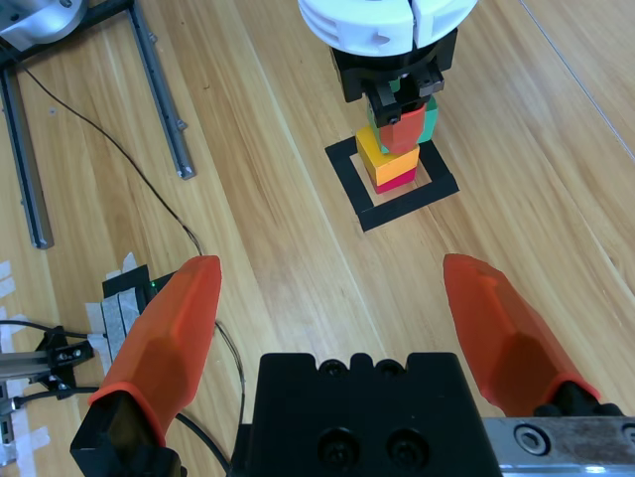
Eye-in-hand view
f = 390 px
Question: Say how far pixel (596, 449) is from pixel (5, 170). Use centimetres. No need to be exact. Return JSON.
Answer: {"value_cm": 62}

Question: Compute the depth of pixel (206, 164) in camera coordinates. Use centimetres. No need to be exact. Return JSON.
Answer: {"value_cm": 44}

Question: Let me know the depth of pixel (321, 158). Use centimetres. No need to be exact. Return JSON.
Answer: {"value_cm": 41}

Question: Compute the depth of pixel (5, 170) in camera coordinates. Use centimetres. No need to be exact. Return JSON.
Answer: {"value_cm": 48}

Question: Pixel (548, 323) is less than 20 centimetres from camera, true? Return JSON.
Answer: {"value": false}

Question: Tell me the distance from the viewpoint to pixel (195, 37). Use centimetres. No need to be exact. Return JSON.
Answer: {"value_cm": 48}

